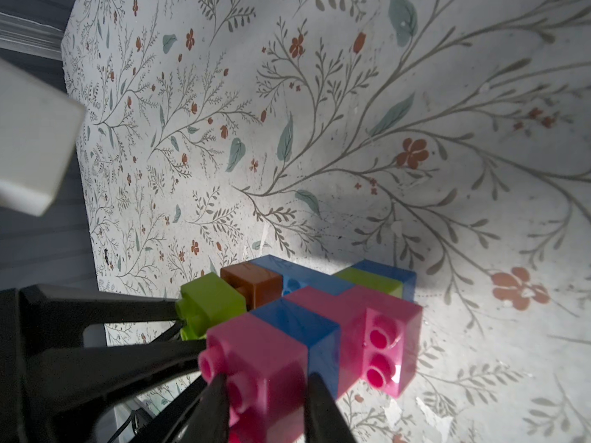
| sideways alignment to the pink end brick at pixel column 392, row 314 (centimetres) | 4.7 right |
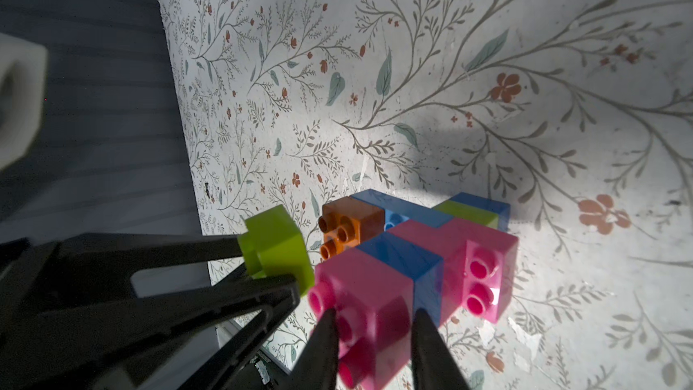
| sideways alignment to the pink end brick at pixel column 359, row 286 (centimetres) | 0.7 left |
